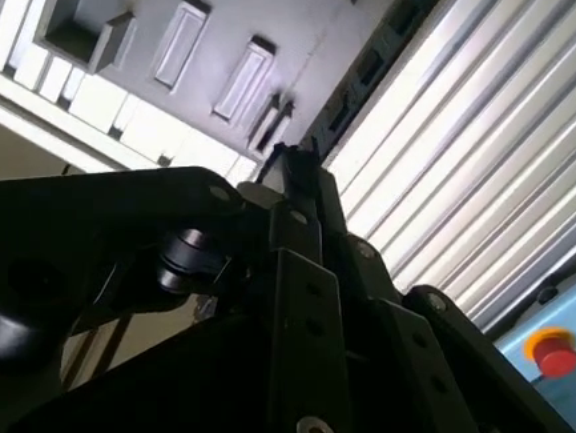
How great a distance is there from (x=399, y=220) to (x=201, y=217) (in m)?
0.31

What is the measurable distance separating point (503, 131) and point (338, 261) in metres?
0.29

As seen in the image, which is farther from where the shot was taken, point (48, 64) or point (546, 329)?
point (546, 329)

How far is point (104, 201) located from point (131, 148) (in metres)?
0.30

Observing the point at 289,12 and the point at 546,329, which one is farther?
the point at 546,329

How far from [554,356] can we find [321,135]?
31.0 centimetres

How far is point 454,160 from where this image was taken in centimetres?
37.3

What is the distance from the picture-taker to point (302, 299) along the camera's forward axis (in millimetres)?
87

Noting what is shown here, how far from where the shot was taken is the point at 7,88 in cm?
35.7

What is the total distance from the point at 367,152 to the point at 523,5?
0.13 meters

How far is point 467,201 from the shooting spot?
0.39 meters

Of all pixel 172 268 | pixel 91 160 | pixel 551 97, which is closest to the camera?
pixel 172 268

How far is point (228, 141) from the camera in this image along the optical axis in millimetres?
362

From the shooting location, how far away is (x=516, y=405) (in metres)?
0.09

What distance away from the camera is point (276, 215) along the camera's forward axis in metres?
0.12

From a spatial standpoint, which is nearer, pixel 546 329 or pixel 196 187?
pixel 196 187

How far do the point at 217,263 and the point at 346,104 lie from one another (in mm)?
74

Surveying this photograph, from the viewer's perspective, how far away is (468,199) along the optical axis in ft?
1.27

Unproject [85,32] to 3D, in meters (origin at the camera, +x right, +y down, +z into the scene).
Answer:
(-0.127, -0.115, 0.325)

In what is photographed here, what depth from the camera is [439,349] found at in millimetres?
92

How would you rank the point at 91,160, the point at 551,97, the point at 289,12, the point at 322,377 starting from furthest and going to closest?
the point at 91,160 > the point at 551,97 > the point at 289,12 > the point at 322,377

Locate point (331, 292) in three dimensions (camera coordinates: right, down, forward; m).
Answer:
(0.008, 0.013, 0.094)

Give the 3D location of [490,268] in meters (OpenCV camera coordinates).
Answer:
(0.160, 0.041, 0.419)
